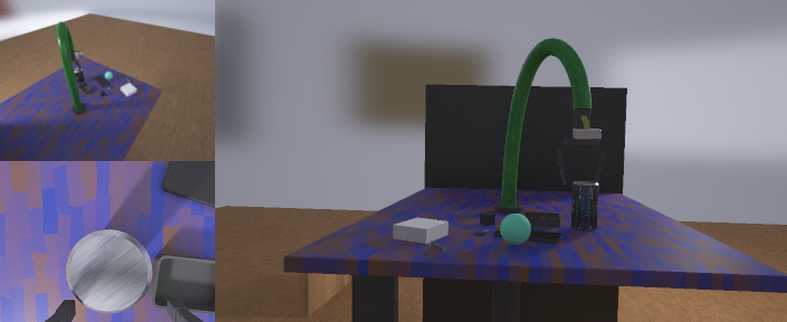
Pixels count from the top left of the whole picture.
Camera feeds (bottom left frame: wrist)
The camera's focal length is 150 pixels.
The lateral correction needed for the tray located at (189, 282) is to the right.
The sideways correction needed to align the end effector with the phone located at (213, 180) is 12.6 centimetres to the right.
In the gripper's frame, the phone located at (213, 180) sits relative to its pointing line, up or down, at 13.3 centimetres up.
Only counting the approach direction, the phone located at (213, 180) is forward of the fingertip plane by 9.8 centimetres.
